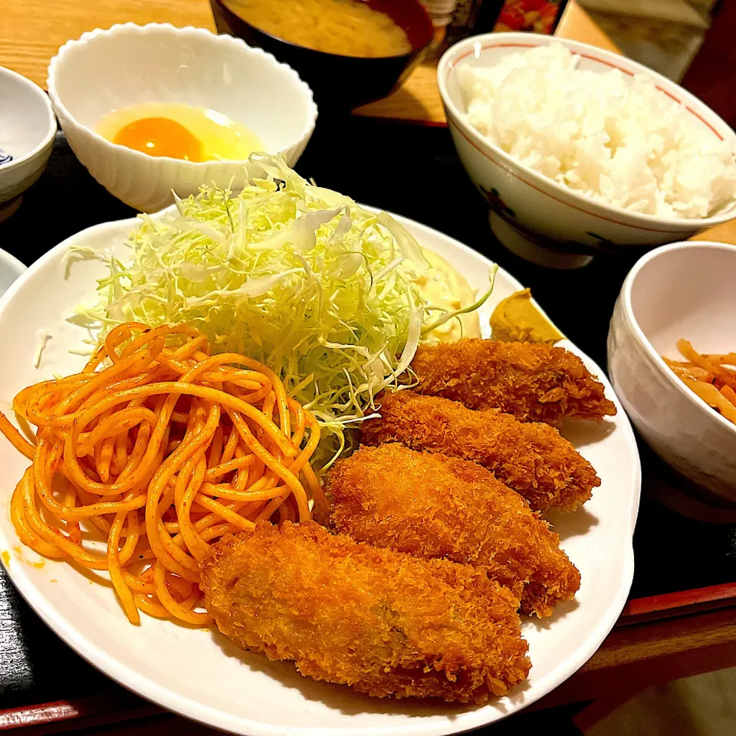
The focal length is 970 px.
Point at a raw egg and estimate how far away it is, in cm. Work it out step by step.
Location: (179, 133)
Endpoints: (99, 122), (261, 145)
Apparent size = sqrt((261 - 99)**2 + (145 - 122)**2) = 164 px
Physical size ~ 7.4 cm
Depth = focal length * physical size / apparent size = 970 * 7.4 / 164 = 43.8 cm
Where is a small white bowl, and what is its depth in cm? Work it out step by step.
Location: (174, 80)
Endpoints: (52, 99), (314, 108)
Apparent size = sqrt((314 - 52)**2 + (108 - 99)**2) = 262 px
Physical size ~ 11.7 cm
Depth = focal length * physical size / apparent size = 970 * 11.7 / 262 = 43.3 cm
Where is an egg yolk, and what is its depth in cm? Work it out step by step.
Location: (160, 139)
Endpoints: (118, 130), (202, 147)
Apparent size = sqrt((202 - 118)**2 + (147 - 130)**2) = 86 px
Physical size ~ 3.7 cm
Depth = focal length * physical size / apparent size = 970 * 3.7 / 86 = 41.7 cm
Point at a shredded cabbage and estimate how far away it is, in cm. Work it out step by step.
Location: (281, 289)
Endpoints: (73, 249), (478, 304)
Apparent size = sqrt((478 - 73)**2 + (304 - 249)**2) = 409 px
Physical size ~ 15.2 cm
Depth = focal length * physical size / apparent size = 970 * 15.2 / 409 = 36.0 cm
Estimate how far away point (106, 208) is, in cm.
41.6
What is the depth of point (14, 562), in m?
0.293
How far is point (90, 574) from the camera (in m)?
0.307
